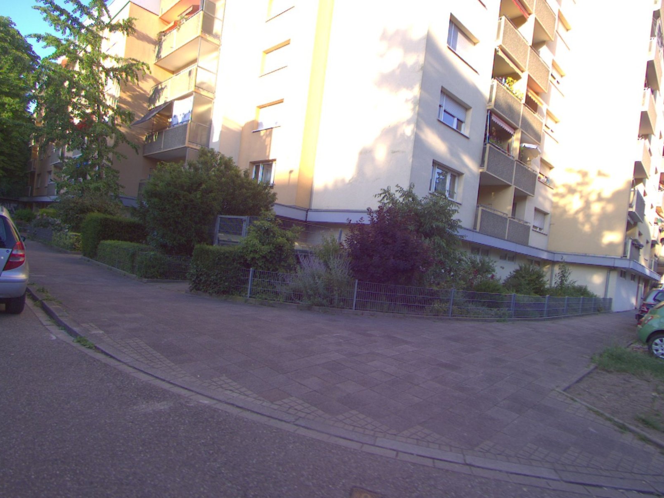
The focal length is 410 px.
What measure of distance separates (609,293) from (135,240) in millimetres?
23930

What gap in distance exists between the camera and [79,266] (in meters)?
14.4

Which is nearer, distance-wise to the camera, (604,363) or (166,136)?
(604,363)

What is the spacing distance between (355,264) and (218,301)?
10.7 ft

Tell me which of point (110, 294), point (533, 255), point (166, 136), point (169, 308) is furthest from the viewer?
point (166, 136)

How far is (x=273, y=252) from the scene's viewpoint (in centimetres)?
1014

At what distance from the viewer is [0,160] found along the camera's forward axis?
34349mm

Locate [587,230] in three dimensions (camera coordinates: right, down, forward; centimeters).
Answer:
(1495, -103, 2308)

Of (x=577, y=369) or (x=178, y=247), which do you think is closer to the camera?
(x=577, y=369)

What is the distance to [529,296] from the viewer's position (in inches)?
652

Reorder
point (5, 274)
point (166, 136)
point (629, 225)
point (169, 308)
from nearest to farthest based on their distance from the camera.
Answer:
point (5, 274), point (169, 308), point (166, 136), point (629, 225)

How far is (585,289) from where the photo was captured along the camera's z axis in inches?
803

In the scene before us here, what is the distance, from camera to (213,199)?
12750 mm

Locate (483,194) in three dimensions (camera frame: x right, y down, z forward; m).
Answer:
(7.87, -2.70, 20.85)

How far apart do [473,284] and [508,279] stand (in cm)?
597

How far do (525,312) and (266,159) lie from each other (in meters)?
13.6

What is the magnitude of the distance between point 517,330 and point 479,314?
1.11m

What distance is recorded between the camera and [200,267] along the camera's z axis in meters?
10.2

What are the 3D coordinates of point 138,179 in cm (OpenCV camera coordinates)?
(-1183, -410, 2618)

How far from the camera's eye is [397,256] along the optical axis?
9522mm

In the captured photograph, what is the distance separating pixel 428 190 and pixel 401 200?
1.42 m

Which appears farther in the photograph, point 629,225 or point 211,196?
point 629,225

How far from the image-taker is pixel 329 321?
835cm
